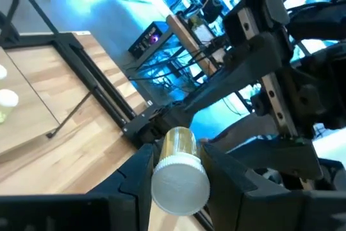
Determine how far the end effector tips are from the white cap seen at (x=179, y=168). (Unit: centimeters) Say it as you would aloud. three centimetres
